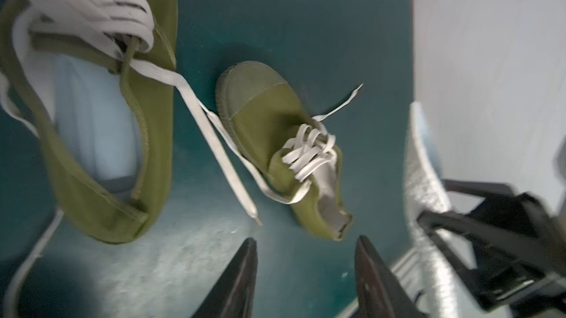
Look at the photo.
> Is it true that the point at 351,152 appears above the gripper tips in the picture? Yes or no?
Yes.
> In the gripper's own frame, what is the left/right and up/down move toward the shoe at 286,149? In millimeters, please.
Move the gripper 21 mm to the left and 51 mm down.
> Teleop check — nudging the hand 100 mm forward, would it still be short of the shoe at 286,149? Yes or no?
Yes.
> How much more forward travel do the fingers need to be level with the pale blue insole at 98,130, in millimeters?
99 mm from the fingertips.
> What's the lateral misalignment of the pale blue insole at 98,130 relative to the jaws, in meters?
Looks like 0.165 m to the left.
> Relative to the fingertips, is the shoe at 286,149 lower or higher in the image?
The shoe at 286,149 is higher in the image.
